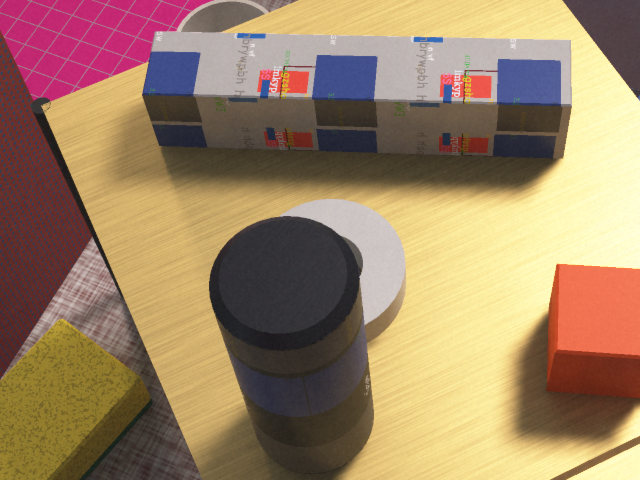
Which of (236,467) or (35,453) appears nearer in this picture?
(236,467)

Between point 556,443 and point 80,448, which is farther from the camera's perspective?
point 80,448

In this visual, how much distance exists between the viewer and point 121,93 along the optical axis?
639mm

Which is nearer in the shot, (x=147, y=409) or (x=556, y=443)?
(x=556, y=443)

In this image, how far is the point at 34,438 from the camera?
2.395ft

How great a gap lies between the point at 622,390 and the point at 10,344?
111.4cm

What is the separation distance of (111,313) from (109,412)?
0.095 m

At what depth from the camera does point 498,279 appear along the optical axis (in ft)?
1.858

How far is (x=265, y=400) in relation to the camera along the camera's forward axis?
0.459m

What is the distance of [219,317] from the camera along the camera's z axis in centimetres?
42.1

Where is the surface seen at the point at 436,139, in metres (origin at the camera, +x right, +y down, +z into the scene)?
(0.057, -0.049, 0.592)

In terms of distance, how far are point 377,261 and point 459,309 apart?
4.4cm

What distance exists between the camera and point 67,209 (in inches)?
60.05

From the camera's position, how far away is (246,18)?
807 mm

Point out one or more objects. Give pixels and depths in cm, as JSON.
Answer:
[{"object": "can", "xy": [296, 340], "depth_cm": 41.3}]

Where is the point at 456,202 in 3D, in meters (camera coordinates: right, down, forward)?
(0.066, -0.018, 0.589)

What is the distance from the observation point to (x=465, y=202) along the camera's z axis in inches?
23.18

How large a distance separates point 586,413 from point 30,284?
3.558 feet
